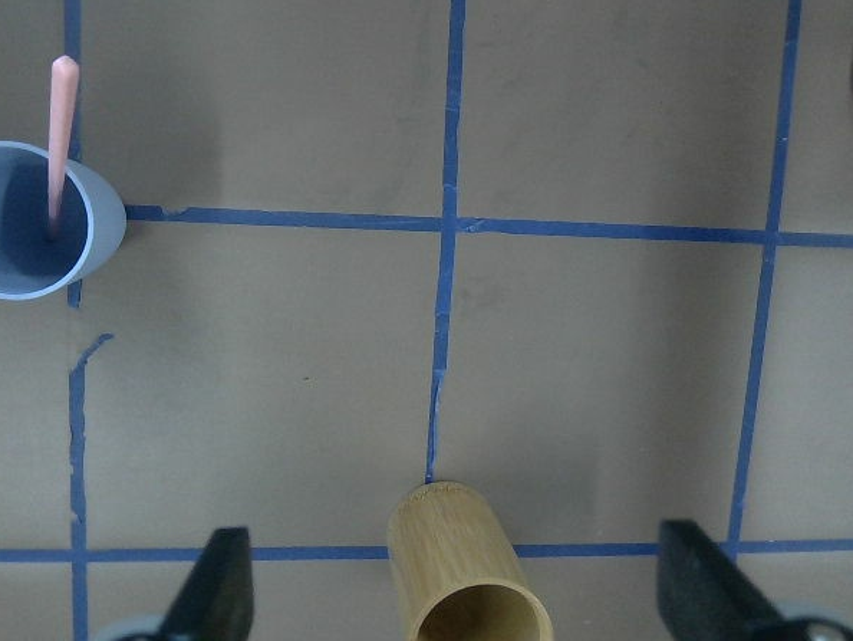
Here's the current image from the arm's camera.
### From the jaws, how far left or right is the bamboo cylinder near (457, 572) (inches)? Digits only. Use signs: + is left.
-0.7

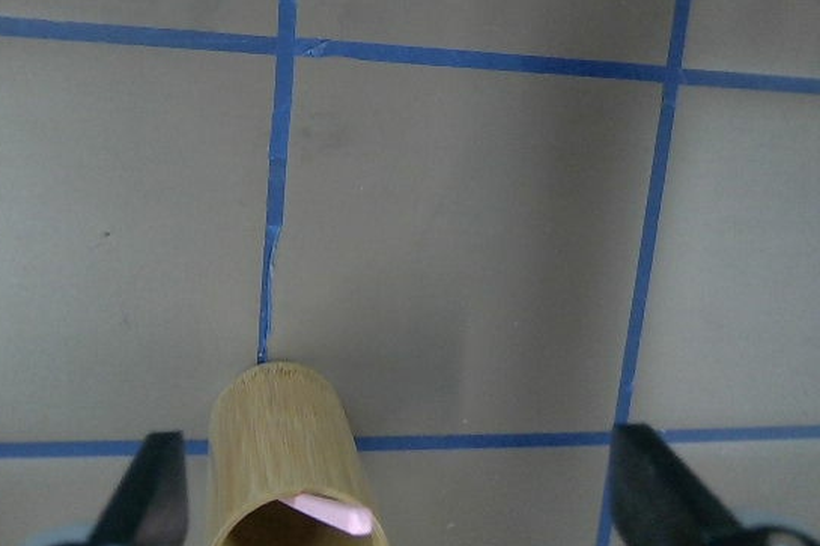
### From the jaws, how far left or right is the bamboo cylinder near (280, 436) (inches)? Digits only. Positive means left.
1.6

